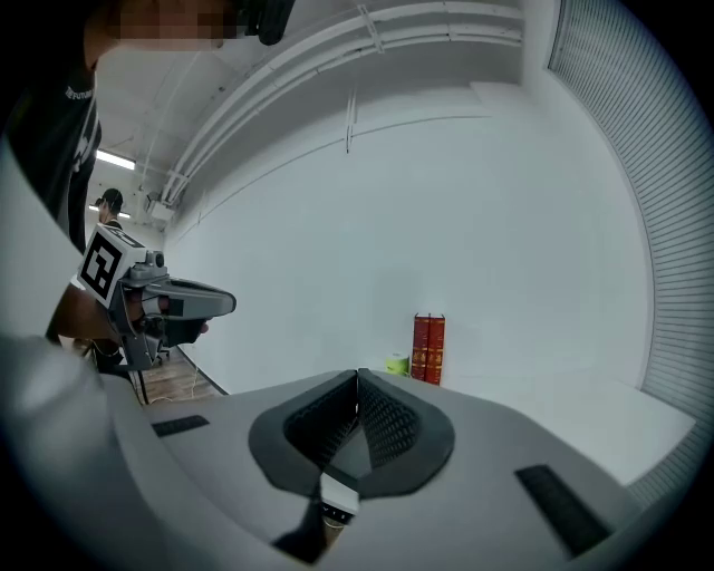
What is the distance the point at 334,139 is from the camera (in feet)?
3.116

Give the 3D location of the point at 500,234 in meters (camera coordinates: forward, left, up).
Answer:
(0.570, -0.602, 0.217)

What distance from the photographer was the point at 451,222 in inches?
25.92

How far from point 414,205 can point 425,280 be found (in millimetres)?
357

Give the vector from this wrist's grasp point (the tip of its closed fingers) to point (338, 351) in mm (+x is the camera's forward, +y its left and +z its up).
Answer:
(721, 90, -285)

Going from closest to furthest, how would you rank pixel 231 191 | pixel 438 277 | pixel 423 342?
pixel 423 342 → pixel 438 277 → pixel 231 191

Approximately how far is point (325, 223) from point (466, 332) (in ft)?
2.921

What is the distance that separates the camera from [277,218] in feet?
3.549

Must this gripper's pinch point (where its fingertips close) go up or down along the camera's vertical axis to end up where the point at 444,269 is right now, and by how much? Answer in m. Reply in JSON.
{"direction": "up", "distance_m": 0.124}

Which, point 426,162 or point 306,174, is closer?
point 426,162

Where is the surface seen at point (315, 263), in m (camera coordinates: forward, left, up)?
(0.918, 0.236, 0.124)

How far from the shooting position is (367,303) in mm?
785

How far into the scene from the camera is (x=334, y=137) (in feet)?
3.124

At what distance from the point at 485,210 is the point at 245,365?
183.9 cm

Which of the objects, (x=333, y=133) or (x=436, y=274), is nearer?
(x=436, y=274)

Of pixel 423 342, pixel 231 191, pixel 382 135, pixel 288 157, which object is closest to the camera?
pixel 423 342

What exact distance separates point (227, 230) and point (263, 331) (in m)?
1.142

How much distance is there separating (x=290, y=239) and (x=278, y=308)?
17.64 inches

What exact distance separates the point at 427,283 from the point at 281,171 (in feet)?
4.455

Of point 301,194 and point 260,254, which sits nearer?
point 301,194

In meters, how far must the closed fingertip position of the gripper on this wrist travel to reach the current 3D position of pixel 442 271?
0.677

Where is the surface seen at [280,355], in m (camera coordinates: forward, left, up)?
(0.987, 0.496, -0.446)

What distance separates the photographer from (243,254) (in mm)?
1216

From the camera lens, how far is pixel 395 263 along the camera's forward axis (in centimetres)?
74.8

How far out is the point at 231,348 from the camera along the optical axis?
4.051ft

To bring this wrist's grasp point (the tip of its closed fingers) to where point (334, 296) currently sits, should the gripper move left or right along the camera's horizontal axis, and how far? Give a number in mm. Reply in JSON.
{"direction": "left", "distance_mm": 113}

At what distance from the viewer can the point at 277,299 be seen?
1.019 meters
